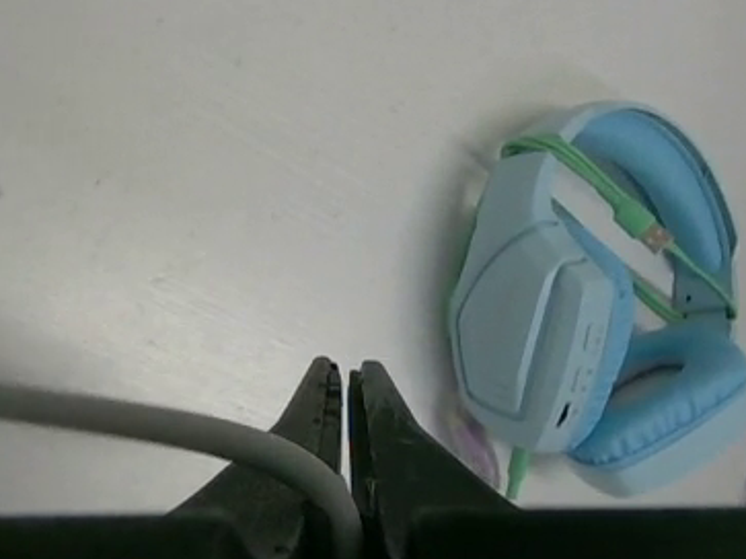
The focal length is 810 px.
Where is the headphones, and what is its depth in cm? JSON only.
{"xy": [557, 377], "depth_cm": 37.9}
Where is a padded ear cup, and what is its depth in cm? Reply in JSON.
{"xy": [685, 373], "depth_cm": 42.8}
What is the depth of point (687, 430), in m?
0.406
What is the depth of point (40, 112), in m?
0.371
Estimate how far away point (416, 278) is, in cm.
44.7
